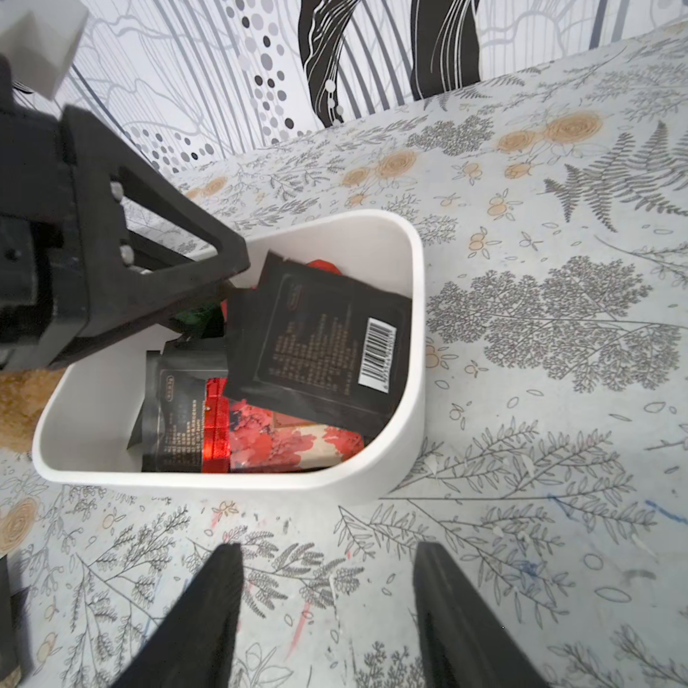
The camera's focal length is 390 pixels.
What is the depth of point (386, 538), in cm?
19.1
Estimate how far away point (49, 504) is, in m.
0.295
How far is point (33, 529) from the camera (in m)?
0.287
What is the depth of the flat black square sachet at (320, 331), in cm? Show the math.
Physical size ≈ 7.4 cm
Edges: (293, 416), (339, 274)
Apparent size = sqrt((339 - 293)^2 + (416 - 274)^2) = 149 px
Distance = focal length * physical size / apparent size = 390 * 7.4 / 149 = 19.4 cm
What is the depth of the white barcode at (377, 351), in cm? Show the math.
Physical size ≈ 3.3 cm
Edges: (372, 388), (383, 321)
Apparent size = sqrt((383 - 372)^2 + (388 - 321)^2) = 68 px
Distance = focal length * physical size / apparent size = 390 * 3.3 / 68 = 18.9 cm
